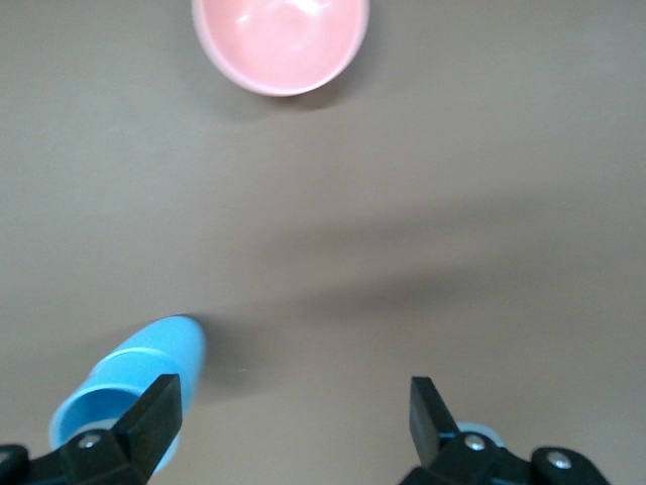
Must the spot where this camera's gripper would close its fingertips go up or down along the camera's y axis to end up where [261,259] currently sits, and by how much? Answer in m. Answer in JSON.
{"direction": "up", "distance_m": 0.044}

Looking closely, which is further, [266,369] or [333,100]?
[266,369]

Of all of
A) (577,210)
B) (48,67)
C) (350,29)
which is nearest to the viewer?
(350,29)

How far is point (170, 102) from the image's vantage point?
1.209ft

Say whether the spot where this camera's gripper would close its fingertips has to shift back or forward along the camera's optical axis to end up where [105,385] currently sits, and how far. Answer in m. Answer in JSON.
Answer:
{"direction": "forward", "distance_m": 0.092}

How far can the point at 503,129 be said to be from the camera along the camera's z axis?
0.40m

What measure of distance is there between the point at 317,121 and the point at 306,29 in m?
0.08

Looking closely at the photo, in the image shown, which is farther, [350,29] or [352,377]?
[352,377]

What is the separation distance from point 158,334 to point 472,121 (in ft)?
1.19

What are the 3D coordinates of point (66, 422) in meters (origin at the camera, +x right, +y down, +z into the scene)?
(-0.176, 0.121, 0.263)

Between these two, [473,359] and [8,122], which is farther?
[473,359]

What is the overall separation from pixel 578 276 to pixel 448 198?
0.18m

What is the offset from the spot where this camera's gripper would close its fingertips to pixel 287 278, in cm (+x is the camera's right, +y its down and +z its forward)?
(-2.9, -2.4, 24.4)

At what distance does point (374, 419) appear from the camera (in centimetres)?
44.4

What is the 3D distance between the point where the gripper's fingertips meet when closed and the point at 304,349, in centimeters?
26.5

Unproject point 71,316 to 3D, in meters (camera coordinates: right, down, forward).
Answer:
(-0.262, 0.075, 0.399)

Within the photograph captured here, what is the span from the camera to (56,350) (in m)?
0.40

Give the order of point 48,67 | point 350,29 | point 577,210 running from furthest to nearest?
1. point 577,210
2. point 48,67
3. point 350,29

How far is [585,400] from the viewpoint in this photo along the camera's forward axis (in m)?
0.46

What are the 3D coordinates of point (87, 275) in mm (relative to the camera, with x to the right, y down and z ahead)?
(-241, 32, 392)

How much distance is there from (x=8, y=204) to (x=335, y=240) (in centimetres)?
32.1

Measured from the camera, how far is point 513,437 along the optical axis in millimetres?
461

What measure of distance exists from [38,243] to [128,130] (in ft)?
0.47

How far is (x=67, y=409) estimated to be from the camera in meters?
0.26

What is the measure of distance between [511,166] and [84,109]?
0.42 meters

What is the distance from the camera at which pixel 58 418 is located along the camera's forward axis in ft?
0.84

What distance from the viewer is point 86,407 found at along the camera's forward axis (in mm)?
279
